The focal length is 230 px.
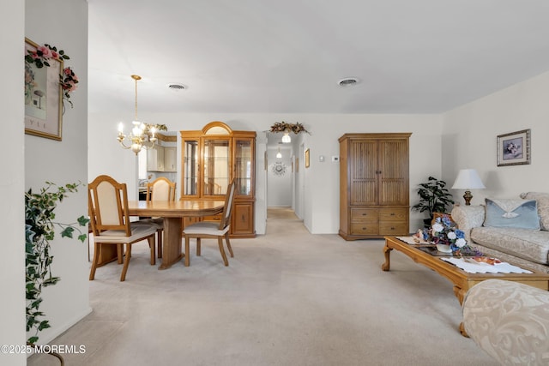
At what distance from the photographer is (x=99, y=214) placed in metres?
2.41

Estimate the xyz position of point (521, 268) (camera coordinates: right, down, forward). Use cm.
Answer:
(185, 64, 174)

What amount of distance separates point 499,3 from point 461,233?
187 cm

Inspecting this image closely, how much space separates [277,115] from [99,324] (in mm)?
4046

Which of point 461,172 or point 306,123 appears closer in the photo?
point 461,172

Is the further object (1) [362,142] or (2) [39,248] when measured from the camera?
(1) [362,142]

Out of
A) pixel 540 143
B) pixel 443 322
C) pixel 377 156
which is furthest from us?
pixel 377 156

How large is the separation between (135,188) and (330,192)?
12.8 ft

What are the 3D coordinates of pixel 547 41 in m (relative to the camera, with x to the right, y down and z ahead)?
(2.68, -1.39, 2.28)

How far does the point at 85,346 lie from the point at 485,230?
389 cm

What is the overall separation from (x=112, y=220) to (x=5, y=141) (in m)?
2.05

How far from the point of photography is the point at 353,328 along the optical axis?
1.64 m

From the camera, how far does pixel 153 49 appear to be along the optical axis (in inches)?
95.8

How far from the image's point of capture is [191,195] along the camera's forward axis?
4.37 metres

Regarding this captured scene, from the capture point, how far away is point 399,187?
13.6 ft

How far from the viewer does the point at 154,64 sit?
2.76m

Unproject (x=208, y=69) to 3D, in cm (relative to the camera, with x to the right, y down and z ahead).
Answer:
(-82, -140, 285)

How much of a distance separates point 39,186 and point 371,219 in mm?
4208

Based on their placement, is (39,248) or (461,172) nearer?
(39,248)

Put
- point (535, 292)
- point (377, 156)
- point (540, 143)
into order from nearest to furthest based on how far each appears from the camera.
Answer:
point (535, 292)
point (540, 143)
point (377, 156)

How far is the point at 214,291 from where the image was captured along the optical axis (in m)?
2.19

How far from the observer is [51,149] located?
1.51m

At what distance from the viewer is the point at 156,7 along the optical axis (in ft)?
6.06
